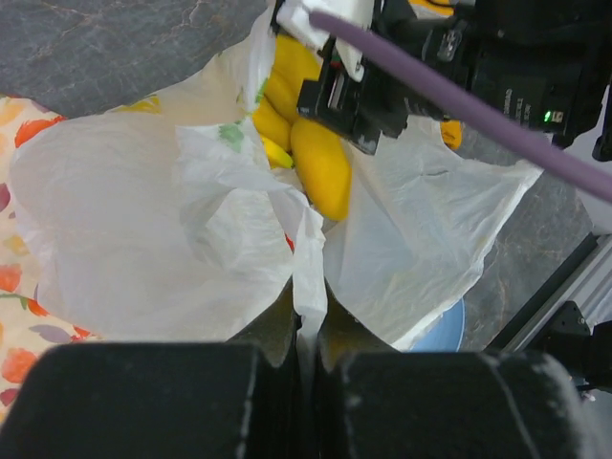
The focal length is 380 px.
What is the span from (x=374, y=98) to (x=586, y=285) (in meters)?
0.641

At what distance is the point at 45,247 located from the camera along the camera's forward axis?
0.310 meters

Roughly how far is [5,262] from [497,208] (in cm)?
41.1

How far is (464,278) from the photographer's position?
0.951 feet

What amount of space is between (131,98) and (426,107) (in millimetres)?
325

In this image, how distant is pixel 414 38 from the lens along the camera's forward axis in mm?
211

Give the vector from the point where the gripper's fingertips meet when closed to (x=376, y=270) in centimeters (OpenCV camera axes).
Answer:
(6.1, 1.7, 19.3)

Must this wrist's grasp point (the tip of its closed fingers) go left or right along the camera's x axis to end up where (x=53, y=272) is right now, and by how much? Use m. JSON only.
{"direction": "left", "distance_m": 0.212}

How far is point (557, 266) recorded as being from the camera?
63.6cm

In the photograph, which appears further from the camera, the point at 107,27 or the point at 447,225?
the point at 107,27

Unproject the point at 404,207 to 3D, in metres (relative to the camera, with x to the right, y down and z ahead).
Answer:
(0.085, -0.022, 0.343)

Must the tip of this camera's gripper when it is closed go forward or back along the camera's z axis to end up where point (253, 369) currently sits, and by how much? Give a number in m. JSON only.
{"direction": "back", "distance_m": 0.115}

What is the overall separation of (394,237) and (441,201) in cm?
5.4

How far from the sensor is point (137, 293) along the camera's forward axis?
0.894 ft

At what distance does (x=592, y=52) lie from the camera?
16.7 centimetres

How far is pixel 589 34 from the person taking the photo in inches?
6.34

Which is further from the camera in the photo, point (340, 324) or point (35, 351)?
point (35, 351)

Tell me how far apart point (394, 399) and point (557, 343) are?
667mm

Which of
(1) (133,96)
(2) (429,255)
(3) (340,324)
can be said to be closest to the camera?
(3) (340,324)

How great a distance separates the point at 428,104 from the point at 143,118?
0.270 metres

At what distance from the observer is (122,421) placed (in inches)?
1.17

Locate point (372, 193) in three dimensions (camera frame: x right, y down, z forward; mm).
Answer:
(60, -37, 372)

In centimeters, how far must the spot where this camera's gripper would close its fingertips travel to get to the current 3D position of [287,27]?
12.0

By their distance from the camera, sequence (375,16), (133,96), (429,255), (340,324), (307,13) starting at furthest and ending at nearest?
(133,96)
(429,255)
(375,16)
(307,13)
(340,324)

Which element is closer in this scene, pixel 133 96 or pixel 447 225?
pixel 447 225

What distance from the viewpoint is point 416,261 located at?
1.060ft

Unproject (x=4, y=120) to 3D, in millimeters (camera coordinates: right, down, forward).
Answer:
(-270, -97, 326)
